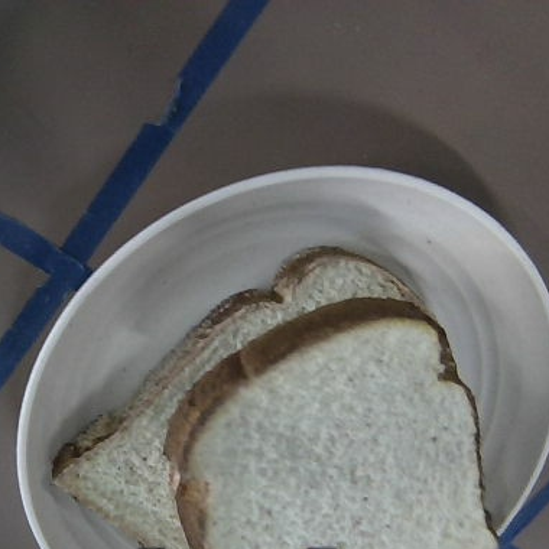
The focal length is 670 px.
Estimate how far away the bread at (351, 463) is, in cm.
22.3
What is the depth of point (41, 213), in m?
0.216
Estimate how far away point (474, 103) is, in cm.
22.4
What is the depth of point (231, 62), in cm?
20.6
